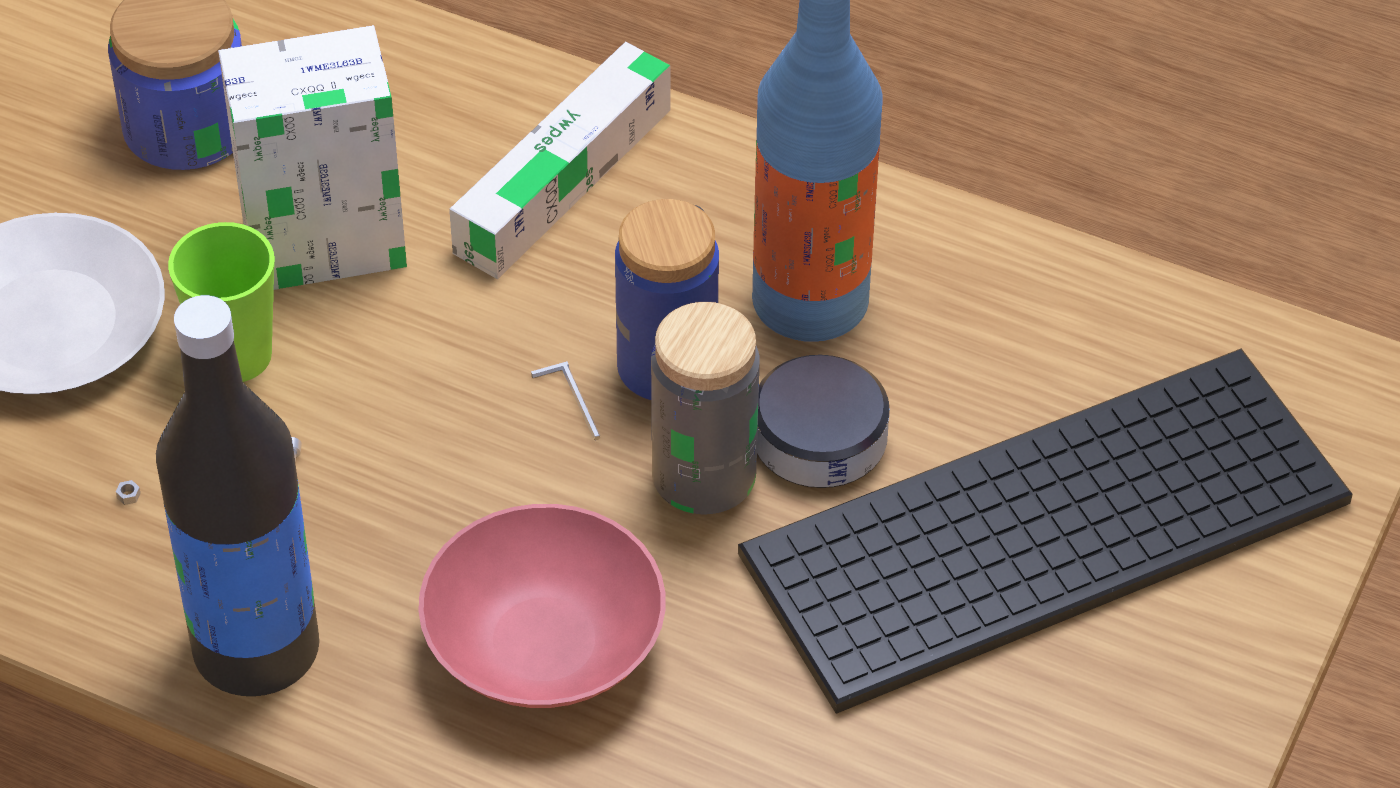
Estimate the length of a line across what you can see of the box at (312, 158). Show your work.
True size ≈ 10.0 cm
Endpoints: (236, 170), (395, 147)
Size in the image = √((395 - 236)² + (170 - 147)²) = 161 px
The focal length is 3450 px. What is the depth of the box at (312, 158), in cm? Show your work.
Distance from the camera = focal length · true size / size in the image = 3450 · 10.0 / 161 = 214.3 cm
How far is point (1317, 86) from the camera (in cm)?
333.1
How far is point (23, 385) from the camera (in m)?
2.161
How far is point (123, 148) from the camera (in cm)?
231.5
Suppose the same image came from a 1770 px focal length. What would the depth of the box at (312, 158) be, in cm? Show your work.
Distance from the camera = focal length · true size / size in the image = 1770 · 10.0 / 161 = 109.9 cm
